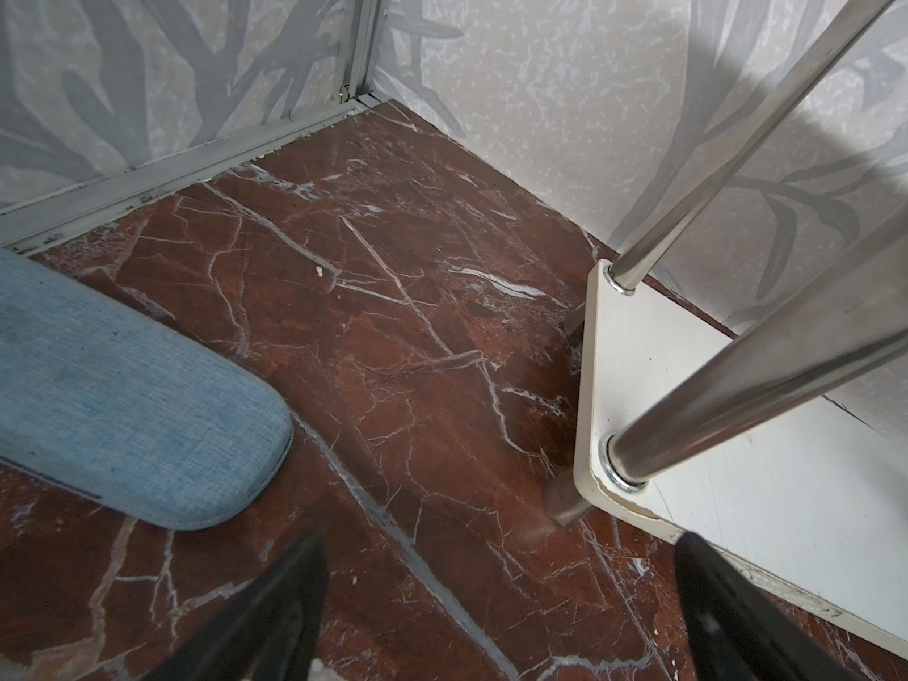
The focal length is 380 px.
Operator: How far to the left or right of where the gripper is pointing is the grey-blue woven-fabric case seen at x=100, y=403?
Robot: Should be 5.8 in to the left.
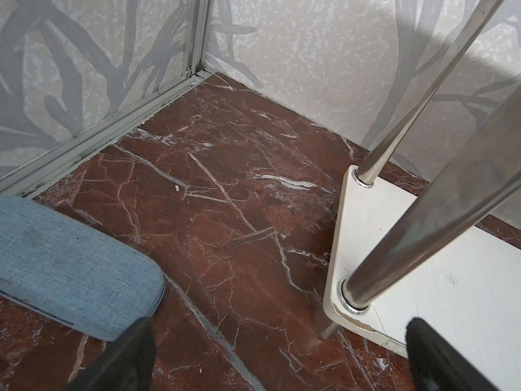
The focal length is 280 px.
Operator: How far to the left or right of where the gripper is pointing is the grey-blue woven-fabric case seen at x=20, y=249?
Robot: Should be 7.4 in to the left.
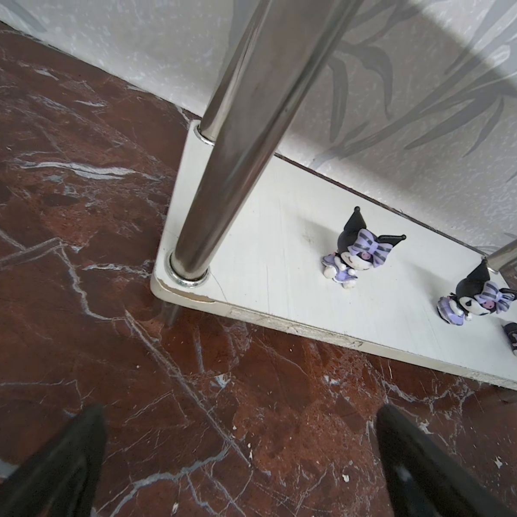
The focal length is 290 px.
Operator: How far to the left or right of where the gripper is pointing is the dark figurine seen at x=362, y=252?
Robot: Should be 3.8 in to the right.
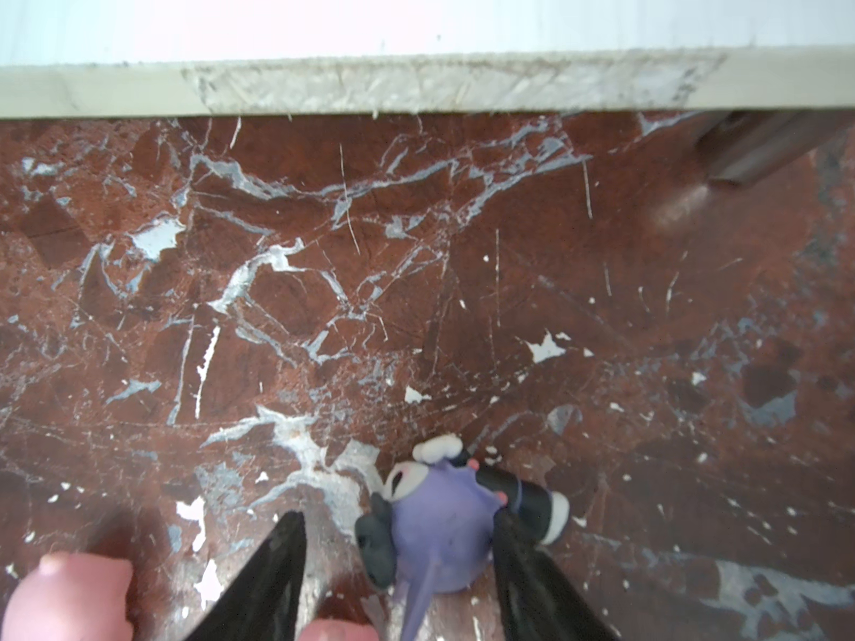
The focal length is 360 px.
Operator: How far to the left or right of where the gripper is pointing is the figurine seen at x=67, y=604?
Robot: Should be 3.8 in to the left.
